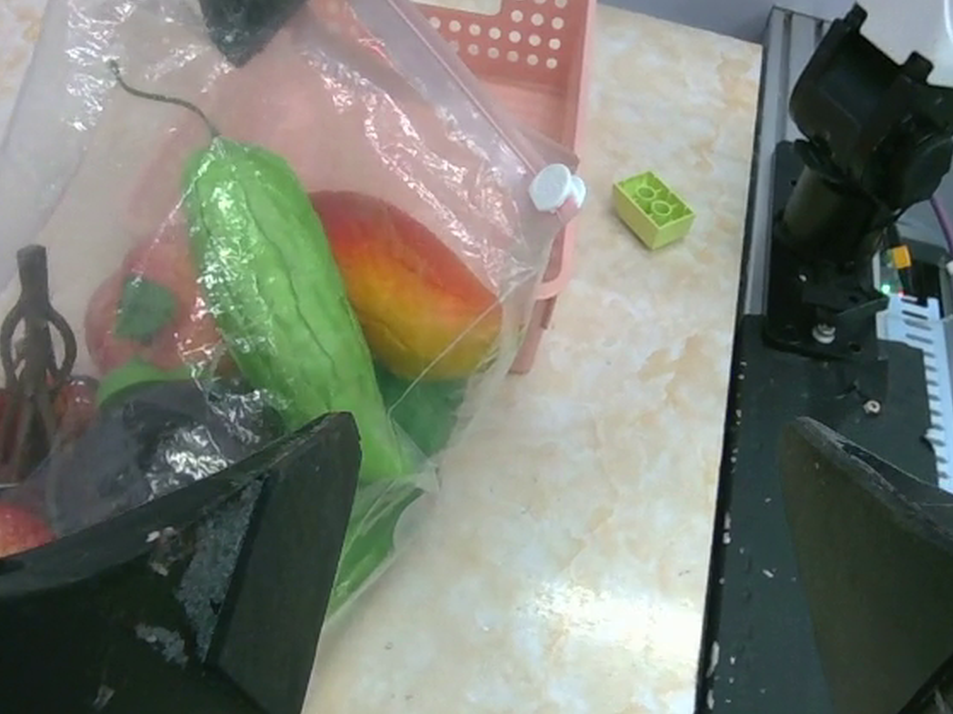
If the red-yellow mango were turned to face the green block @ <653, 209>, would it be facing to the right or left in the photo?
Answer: right
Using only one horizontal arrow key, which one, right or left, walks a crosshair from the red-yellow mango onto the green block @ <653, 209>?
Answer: right
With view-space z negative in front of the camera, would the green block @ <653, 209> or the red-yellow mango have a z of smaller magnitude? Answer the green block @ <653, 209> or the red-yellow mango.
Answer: the red-yellow mango
